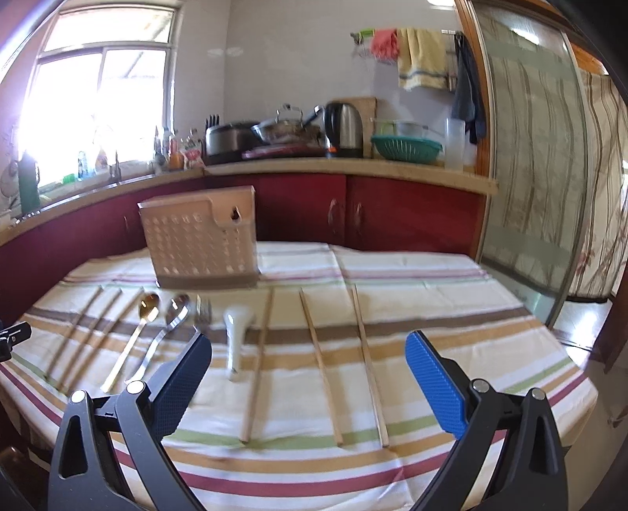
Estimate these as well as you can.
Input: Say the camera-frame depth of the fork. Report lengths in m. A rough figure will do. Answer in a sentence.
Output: The photo places the fork at a depth of 0.30 metres.
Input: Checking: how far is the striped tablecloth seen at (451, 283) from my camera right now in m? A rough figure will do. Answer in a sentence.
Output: The depth of the striped tablecloth seen at (451, 283) is 0.38 metres.
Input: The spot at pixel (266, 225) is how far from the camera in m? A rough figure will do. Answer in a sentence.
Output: From the viewpoint of this photo, the spot at pixel (266, 225) is 0.89 metres away.
